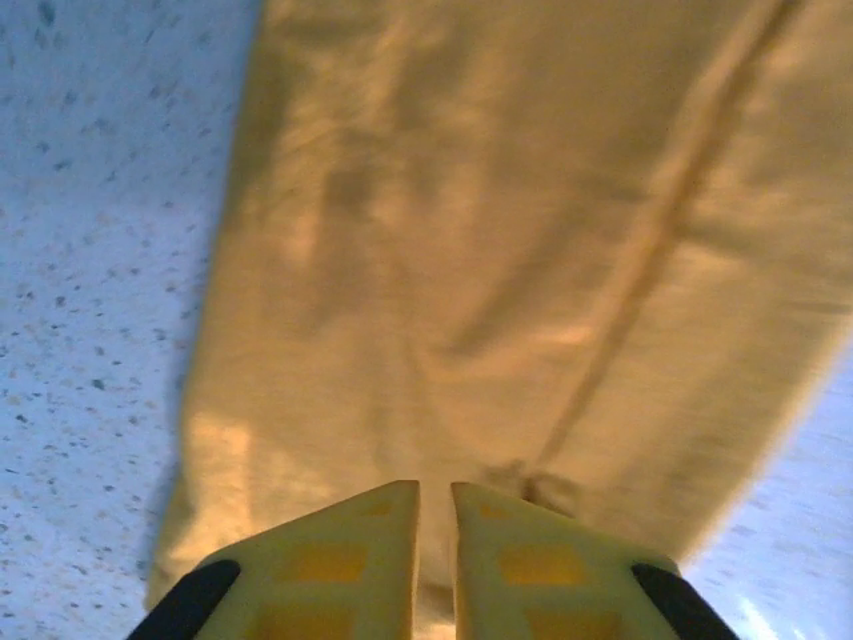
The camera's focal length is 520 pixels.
Say whether the yellow cloth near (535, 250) is left of the gripper.
No.

What's the depth to the yellow cloth (metres)? Leave out the unit.
0.163

